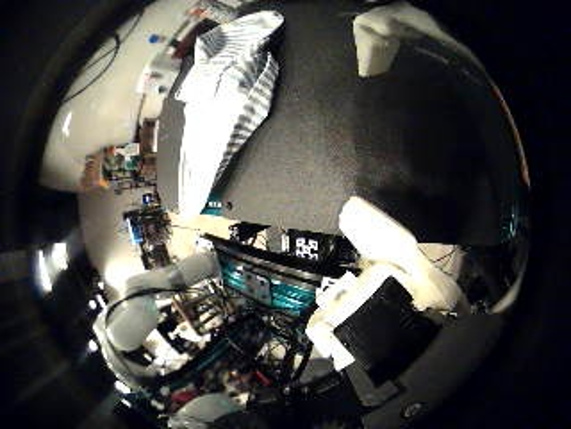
The spot at pixel (168, 260) is more remote from the camera than the spot at pixel (405, 186) by 146.3 inches.
The camera sees the spot at pixel (250, 136) at a depth of 6.5 inches.
From the viewpoint of this photo, the spot at pixel (318, 177) is 5.1 inches away.
